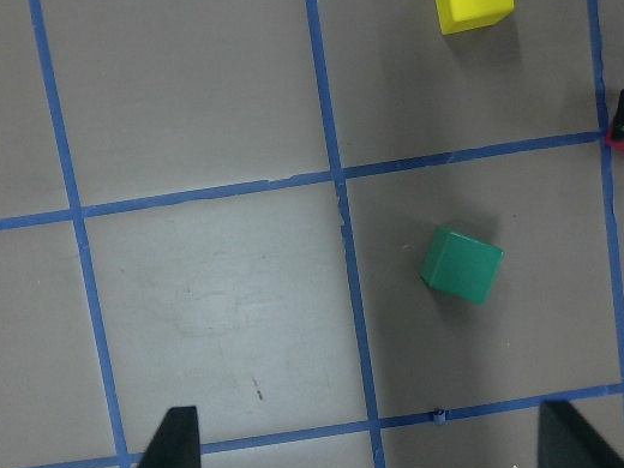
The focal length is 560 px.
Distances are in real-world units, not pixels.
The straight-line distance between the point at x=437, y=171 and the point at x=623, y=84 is 18.2 cm.
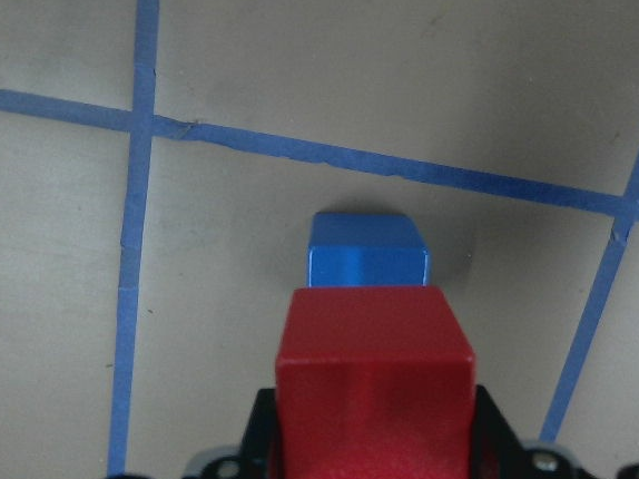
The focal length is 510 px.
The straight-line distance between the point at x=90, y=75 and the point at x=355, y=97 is 12.2 cm.
